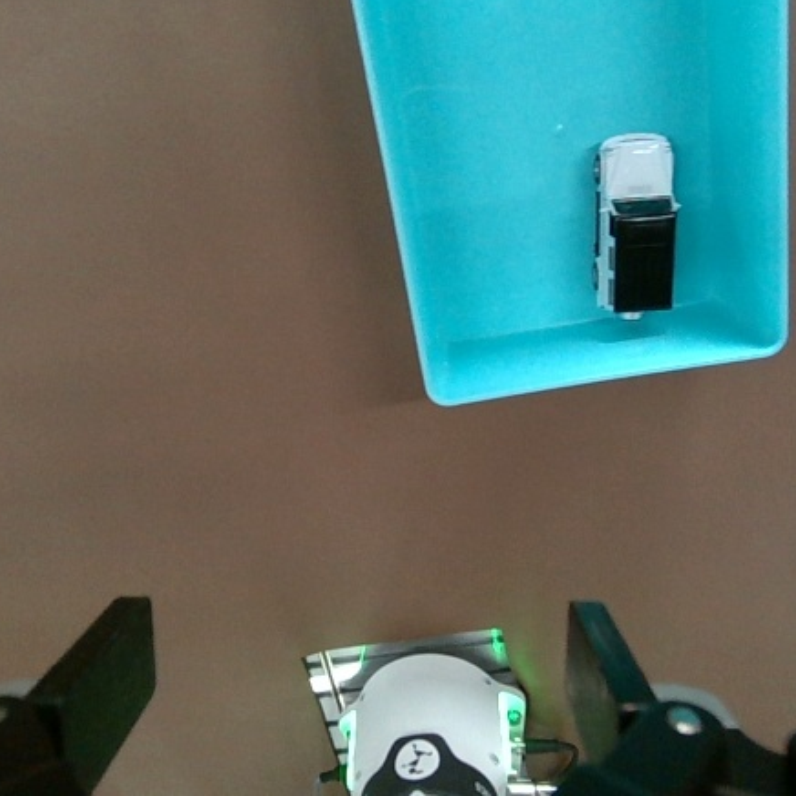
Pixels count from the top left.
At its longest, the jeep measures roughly 13 centimetres.
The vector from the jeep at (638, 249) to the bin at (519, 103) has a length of 14 centimetres.
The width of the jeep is 5 centimetres.
